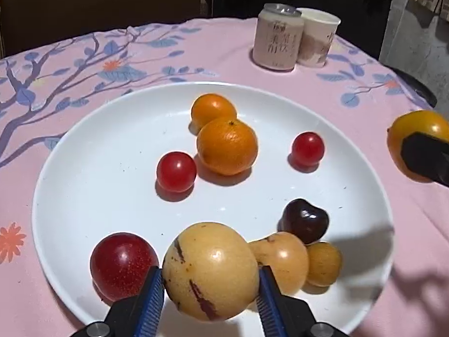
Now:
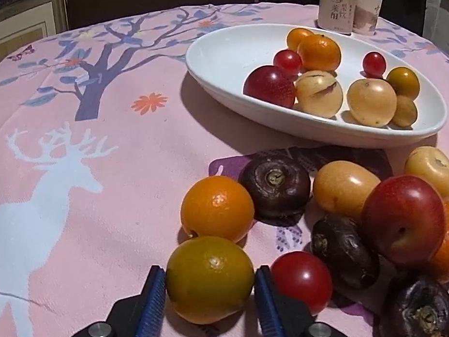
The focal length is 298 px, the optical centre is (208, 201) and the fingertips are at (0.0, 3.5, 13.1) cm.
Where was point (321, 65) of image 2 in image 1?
[226, 167]
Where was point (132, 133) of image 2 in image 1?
out of view
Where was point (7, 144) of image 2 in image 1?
out of view
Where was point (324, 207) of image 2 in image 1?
out of view
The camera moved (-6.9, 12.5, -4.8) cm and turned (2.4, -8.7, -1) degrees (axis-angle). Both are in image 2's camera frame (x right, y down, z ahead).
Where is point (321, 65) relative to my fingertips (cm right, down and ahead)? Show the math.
Match in image 1: (226, 167)
Lens distortion: too large to triangulate
Depth by eye ≈ 26.6 cm
Right of the camera ≈ 11.6 cm
Down from the camera ≈ -13.9 cm
Offset = (right, down, depth) - fingertips = (11.6, -13.9, 26.6) - (0.0, 3.5, 13.1) = (11.6, -17.4, 13.5) cm
Between the fingers? no
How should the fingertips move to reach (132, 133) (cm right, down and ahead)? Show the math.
Match in image 1: out of view, so can't triangulate
Depth by eye ≈ 22.7 cm
Right of the camera ≈ -6.1 cm
Down from the camera ≈ -5.3 cm
Offset = (right, down, depth) - fingertips = (-6.1, -5.3, 22.7) - (0.0, 3.5, 13.1) = (-6.1, -8.8, 9.6) cm
Between the fingers? no
